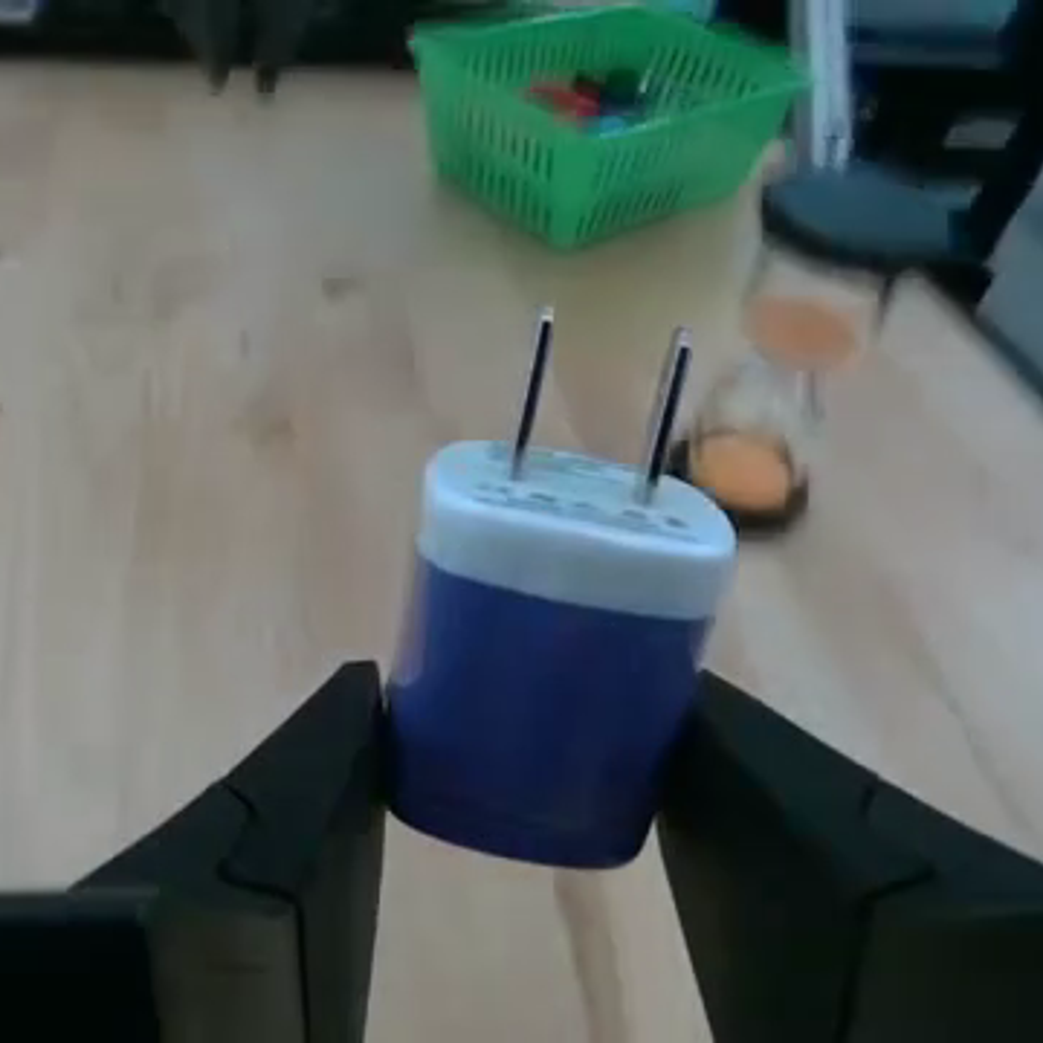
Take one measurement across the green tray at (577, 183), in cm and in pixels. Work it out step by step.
Physical size ≈ 15.8 cm
Edges: (429, 146), (789, 105)
Size in pixels = √((789 - 429)² + (146 - 105)²) = 362 px
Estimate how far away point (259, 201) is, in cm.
40.4
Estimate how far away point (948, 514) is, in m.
0.303
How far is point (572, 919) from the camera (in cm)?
19.9
